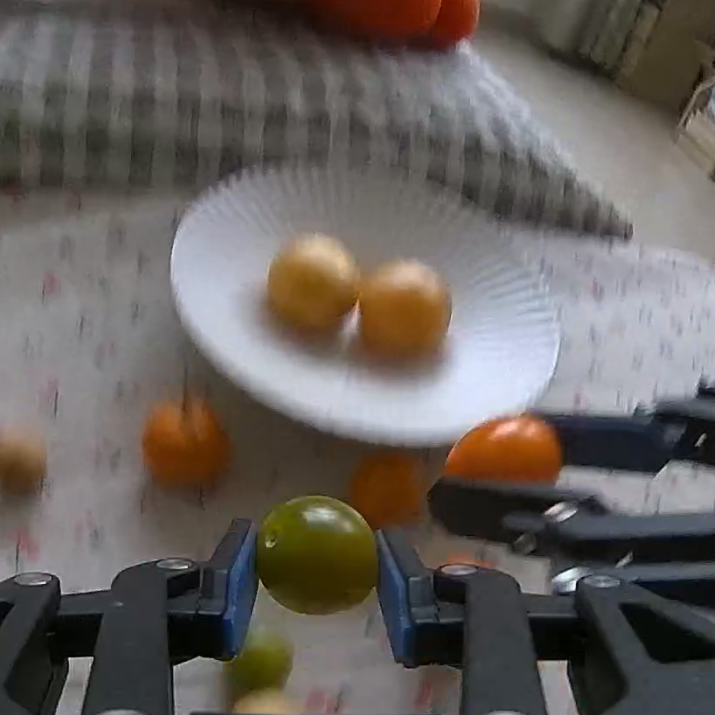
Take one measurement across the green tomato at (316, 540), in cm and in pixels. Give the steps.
Real size: about 2.7 cm
Edges: (316, 496), (316, 614)
Size in the image = 614 - 496 = 118 px
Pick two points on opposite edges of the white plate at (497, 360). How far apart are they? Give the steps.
Real size: about 21.0 cm
Edges: (171, 261), (558, 350)
Size in the image = sqrt((558 - 171)^2 + (350 - 261)^2) = 397 px
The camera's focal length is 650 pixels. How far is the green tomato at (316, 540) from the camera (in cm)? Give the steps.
Depth = focal length * real size / size in the image = 650 * 2.7 / 118 = 14.9 cm
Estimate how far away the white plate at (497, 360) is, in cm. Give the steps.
Depth = focal length * real size / size in the image = 650 * 21.0 / 397 = 34.4 cm
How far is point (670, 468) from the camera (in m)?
0.364
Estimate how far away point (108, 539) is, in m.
0.264
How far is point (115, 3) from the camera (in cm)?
46.4
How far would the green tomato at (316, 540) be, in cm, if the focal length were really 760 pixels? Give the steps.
Depth = focal length * real size / size in the image = 760 * 2.7 / 118 = 17.4 cm
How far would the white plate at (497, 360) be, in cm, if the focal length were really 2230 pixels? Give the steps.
Depth = focal length * real size / size in the image = 2230 * 21.0 / 397 = 118.0 cm
